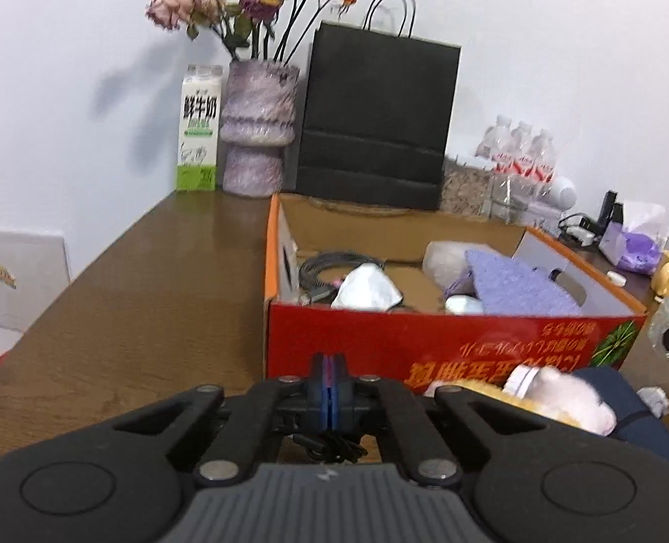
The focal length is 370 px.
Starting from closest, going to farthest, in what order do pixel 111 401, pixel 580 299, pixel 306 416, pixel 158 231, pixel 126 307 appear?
pixel 306 416, pixel 111 401, pixel 126 307, pixel 580 299, pixel 158 231

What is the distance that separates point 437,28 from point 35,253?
1.107m

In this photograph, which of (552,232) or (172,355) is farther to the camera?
(552,232)

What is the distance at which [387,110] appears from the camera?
597 mm

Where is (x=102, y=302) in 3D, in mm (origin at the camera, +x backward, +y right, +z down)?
(-287, -208, 28)

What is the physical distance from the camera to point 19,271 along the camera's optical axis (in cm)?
76.3

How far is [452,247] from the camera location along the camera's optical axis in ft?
1.314

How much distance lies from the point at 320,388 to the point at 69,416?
0.596ft

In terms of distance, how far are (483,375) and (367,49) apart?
21.80 inches

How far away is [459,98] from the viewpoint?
69.6cm

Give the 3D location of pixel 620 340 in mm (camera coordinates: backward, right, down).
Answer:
(-251, 250, 61)

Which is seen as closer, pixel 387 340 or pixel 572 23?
pixel 387 340

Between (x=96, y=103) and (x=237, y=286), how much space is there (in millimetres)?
636

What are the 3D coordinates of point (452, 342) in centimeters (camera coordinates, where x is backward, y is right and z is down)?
(-21.6, 7.2, 4.3)

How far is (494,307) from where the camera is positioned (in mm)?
323

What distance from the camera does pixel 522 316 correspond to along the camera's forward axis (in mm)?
215

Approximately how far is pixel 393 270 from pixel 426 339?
22.0 cm

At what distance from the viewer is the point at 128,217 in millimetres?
751

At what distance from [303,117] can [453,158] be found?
0.281 m

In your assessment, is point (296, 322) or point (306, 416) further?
point (296, 322)

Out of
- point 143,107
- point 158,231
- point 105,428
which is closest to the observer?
point 105,428

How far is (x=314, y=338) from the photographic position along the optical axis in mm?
203

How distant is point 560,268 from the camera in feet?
1.236
